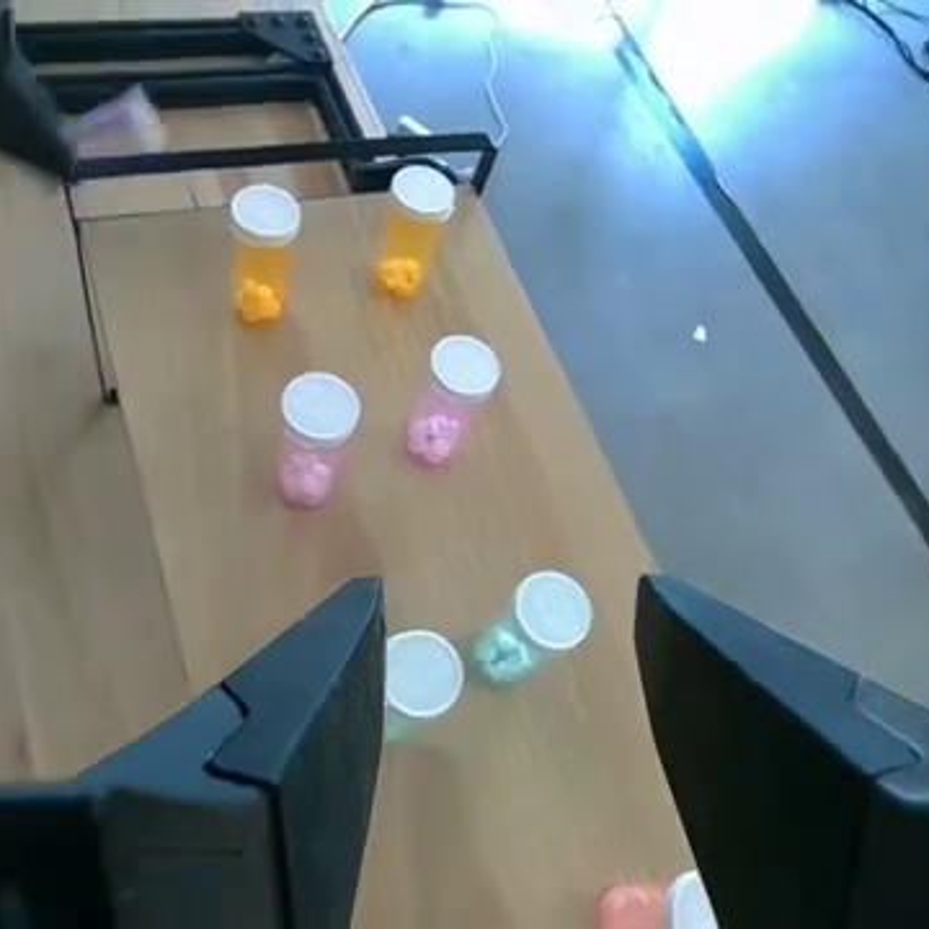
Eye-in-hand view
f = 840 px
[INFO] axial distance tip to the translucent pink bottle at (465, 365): 20.7cm
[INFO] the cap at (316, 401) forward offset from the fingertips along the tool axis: 17.9cm
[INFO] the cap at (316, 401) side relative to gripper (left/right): left
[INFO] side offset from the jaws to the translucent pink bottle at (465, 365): 0.3cm left
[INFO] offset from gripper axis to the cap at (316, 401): 5.5cm left, 2.4cm down
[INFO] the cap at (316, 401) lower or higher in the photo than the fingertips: higher
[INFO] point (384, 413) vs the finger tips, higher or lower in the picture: higher
